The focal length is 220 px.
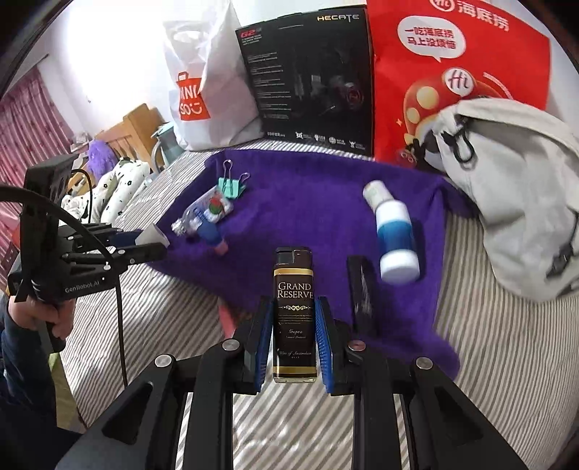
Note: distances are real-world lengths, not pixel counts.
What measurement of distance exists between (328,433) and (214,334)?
141 mm

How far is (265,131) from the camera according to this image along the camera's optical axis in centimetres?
38.7

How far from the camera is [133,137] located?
690 millimetres

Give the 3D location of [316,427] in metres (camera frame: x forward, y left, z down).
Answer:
(0.134, -0.018, 0.145)

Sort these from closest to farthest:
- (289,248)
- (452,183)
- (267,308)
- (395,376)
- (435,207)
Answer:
(395,376)
(267,308)
(289,248)
(435,207)
(452,183)

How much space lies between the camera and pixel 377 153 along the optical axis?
0.956 feet

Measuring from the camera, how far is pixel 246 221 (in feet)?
0.893

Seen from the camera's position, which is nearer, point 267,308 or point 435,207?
point 267,308

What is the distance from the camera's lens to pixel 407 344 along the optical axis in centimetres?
13.5

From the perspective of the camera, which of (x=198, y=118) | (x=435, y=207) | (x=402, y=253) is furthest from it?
(x=198, y=118)

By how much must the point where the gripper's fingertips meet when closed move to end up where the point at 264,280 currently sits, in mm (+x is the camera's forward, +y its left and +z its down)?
(91, 30, -2)

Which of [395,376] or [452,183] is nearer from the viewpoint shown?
[395,376]

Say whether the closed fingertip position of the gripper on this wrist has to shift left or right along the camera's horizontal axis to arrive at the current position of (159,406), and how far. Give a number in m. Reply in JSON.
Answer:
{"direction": "left", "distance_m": 0.040}

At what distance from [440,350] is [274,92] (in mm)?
398

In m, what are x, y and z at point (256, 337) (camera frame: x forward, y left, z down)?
(0.083, 0.015, 0.037)

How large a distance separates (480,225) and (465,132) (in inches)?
5.18

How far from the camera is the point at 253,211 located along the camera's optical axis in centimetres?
28.1

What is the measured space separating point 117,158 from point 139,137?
36.72 inches

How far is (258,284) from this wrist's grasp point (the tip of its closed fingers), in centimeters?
9.6

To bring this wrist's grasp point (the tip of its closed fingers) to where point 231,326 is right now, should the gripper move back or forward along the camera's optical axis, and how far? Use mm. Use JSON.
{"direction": "forward", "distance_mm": 57}

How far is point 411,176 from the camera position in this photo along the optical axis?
226mm

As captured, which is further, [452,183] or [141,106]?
[141,106]

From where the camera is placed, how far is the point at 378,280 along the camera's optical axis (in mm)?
196

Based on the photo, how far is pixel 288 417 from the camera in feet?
0.469

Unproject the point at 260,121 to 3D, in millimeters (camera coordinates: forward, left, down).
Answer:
(379, 65, -241)

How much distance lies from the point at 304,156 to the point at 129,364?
1.161 ft

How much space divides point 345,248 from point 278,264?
0.370ft
